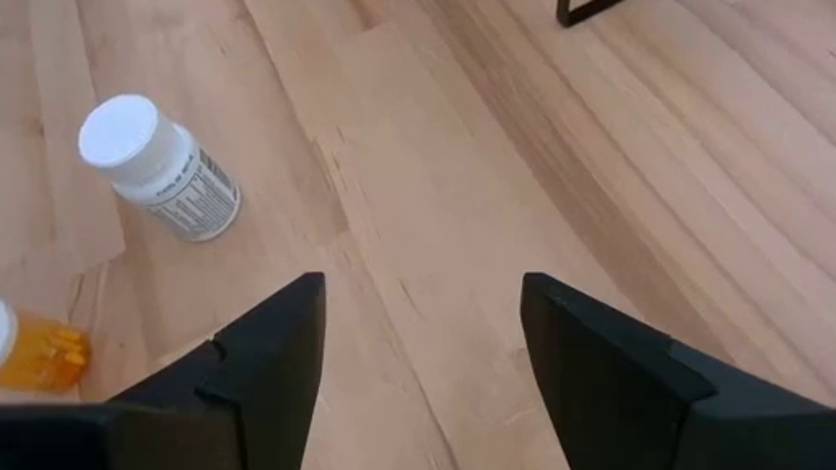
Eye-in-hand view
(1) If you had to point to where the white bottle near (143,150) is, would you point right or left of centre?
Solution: Left.
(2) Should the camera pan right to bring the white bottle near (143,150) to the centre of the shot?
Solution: No.
